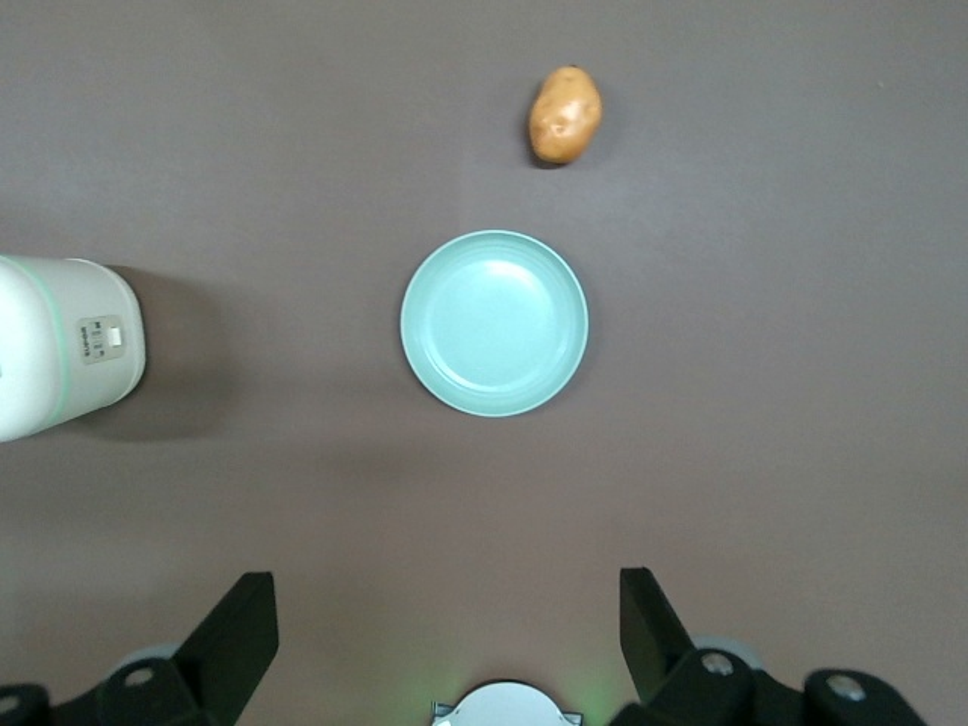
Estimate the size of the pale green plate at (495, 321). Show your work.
Physical size ≈ 20.1 cm
Opposite edges: (400, 323), (589, 323)
Size in the image = 589 - 400 = 189 px
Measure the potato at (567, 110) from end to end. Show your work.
Physical size ≈ 9.1 cm
Opposite edges: (542, 161), (586, 73)
Size in the image = √((586 - 542)² + (161 - 73)²) = 98 px
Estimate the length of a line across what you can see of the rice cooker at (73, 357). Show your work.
Physical size ≈ 15.6 cm
Opposite edges: (73, 259), (73, 418)
Size in the image = 418 - 259 = 159 px
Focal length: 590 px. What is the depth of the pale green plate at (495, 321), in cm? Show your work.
Distance = focal length · physical size / size in the image = 590 · 20.1 / 189 = 62.7 cm
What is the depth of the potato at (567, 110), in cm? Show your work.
Distance = focal length · physical size / size in the image = 590 · 9.1 / 98 = 54.8 cm
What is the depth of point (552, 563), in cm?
68.5
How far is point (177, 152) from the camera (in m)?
0.62
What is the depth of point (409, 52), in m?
0.60
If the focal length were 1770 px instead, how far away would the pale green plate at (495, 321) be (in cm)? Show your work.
Distance = focal length · physical size / size in the image = 1770 · 20.1 / 189 = 188.2 cm
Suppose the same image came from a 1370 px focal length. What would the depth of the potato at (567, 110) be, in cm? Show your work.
Distance = focal length · physical size / size in the image = 1370 · 9.1 / 98 = 127.2 cm
